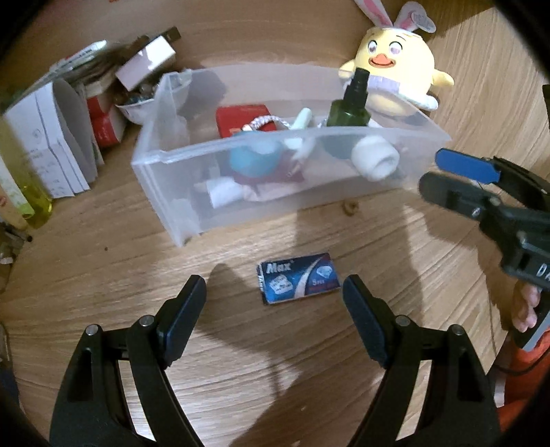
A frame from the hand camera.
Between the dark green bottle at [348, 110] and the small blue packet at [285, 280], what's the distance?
About 16.0 centimetres
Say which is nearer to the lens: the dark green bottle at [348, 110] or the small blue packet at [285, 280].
The small blue packet
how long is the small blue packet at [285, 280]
About 5.0 centimetres
